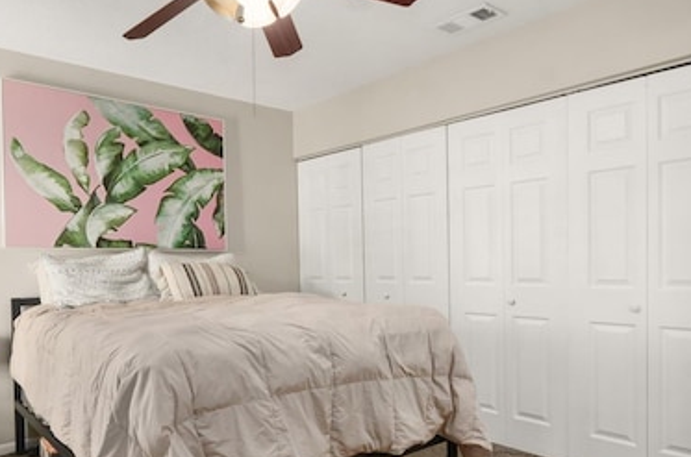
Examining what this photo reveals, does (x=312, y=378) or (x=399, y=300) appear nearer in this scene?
(x=312, y=378)

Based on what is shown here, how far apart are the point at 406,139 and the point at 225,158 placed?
1.44 m

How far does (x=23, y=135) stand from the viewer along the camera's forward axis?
10.3 ft

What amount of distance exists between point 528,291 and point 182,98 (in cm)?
280

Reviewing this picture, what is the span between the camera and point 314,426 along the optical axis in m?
1.79

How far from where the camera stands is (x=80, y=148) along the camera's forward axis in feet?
11.0

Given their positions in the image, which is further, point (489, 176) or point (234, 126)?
point (234, 126)

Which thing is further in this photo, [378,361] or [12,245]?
[12,245]

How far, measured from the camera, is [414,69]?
376 centimetres

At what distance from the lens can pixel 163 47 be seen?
322cm

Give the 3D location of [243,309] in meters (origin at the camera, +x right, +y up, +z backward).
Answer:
(-0.50, -0.40, -2.43)

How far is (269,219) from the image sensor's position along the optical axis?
14.5ft

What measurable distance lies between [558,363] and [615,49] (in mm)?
1671

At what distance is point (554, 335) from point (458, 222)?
92cm

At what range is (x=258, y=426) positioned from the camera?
1620 mm

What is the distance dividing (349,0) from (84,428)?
237 cm

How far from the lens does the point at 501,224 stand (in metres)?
3.24

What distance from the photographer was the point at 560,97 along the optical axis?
3.07 m

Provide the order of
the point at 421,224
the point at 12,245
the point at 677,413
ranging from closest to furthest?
1. the point at 677,413
2. the point at 12,245
3. the point at 421,224

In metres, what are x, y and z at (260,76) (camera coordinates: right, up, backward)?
(-0.63, 1.07, -3.80)

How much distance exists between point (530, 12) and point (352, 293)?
2.21 metres

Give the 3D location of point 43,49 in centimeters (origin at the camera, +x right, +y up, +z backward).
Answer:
(-188, 110, -317)

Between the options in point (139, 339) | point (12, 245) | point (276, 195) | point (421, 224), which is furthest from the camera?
point (276, 195)
